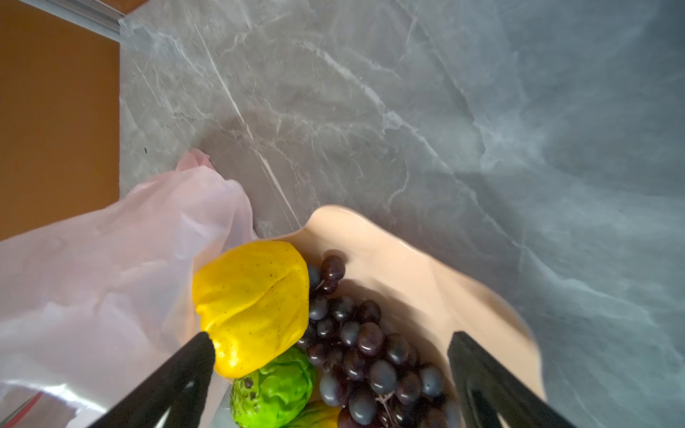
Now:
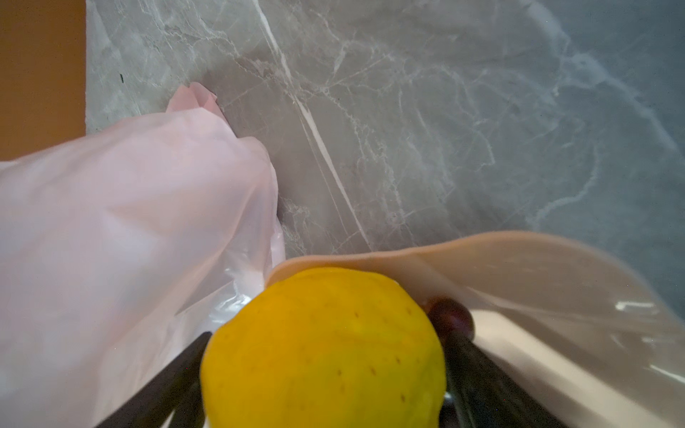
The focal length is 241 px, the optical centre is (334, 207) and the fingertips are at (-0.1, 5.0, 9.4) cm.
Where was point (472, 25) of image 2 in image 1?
[341, 101]
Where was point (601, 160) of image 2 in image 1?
[409, 166]
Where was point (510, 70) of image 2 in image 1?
[362, 123]
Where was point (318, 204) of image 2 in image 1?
[276, 218]
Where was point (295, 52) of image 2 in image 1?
[254, 123]
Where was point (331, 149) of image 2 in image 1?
[280, 181]
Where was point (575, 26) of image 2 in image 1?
[385, 98]
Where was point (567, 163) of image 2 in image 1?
[395, 170]
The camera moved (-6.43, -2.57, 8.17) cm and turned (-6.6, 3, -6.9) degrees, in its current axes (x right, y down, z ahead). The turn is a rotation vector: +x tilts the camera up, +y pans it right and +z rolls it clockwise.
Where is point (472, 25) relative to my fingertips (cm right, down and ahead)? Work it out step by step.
Match in image 1: (341, 101)
Lens distortion: small
With the camera's turn undone = (341, 101) rotated by (6.6, -3, 6.9) degrees = (344, 67)
Shift in x = 344 − 472 = -128 px
Pixels from centre = 344 − 334 = 10 px
Depth = (focal length × move right − pixels from centre × move ahead) / shift = (241 × (-6.43) − 10 × 8.17) / (-128) = (-1549.63 − 81.7) / (-128) = -1631.33 / (-128) = 12.7 cm
Right of the camera ≈ 7.3 cm
Down from the camera ≈ -9.0 cm
Offset = (right, down, depth) − fingertips = (7.3, -9.0, 12.7) − (-0.1, 5.0, 9.4) = (7.4, -14.0, 3.3) cm
Would the fingertips close on that exact spot? no
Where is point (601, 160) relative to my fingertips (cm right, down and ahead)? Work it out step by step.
Match in image 1: (409, 166)
Lens distortion: small
With the camera's turn undone = (409, 166) rotated by (6.6, -3, 6.9) degrees = (403, 146)
Shift in x = 403 − 601 = -198 px
Pixels from centre = 403 − 334 = 69 px
Depth = (focal length × move right − pixels from centre × move ahead) / shift = (241 × (-6.43) − 69 × 8.17) / (-198) = (-1549.63 − 563.73) / (-198) = -2113.36 / (-198) = 10.7 cm
Right of the camera ≈ 11.9 cm
Down from the camera ≈ -1.9 cm
Offset = (right, down, depth) − fingertips = (11.9, -1.9, 10.7) − (-0.1, 5.0, 9.4) = (12.0, -6.9, 1.3) cm
Would the fingertips close on that exact spot? no
